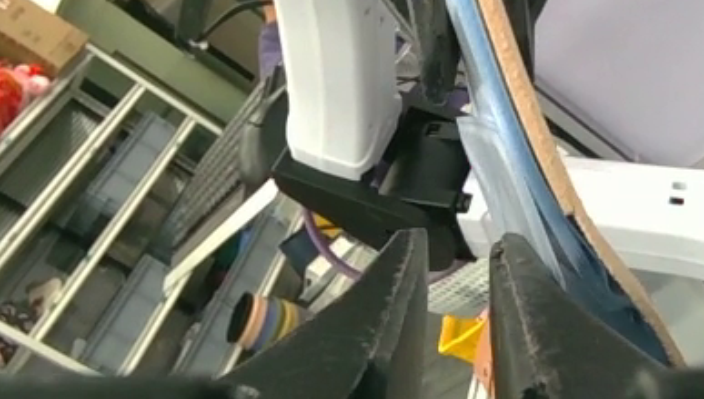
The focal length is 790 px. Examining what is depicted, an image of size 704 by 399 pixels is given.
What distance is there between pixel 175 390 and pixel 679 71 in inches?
29.55

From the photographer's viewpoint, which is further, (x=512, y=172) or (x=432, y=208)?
(x=432, y=208)

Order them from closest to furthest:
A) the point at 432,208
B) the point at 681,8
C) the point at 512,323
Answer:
the point at 512,323, the point at 432,208, the point at 681,8

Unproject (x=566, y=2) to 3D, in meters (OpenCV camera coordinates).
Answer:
(0.197, -0.180, 0.693)

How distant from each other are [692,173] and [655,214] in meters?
0.032

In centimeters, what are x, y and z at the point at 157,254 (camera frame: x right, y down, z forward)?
(-93.0, 26.0, 406.7)

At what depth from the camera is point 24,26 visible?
407.2 cm

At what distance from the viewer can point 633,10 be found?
2.213ft

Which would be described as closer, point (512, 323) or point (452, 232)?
point (512, 323)

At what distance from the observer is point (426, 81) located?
0.493 ft

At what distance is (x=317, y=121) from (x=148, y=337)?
11.409 ft

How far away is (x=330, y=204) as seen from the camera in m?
0.497

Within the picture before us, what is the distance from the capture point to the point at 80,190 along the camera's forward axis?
13.513 ft

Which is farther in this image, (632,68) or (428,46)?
(632,68)

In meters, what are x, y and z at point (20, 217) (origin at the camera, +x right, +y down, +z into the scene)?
(-1.482, 0.074, 3.850)

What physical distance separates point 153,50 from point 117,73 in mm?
232

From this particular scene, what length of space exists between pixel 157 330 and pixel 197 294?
29.2cm

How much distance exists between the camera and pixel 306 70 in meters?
0.426

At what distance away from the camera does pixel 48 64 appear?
13.355 feet

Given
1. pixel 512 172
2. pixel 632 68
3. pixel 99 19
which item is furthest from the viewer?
pixel 99 19

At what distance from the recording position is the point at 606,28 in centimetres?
69.7

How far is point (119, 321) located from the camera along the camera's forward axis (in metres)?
3.816

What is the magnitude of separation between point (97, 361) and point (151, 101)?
1.424 metres
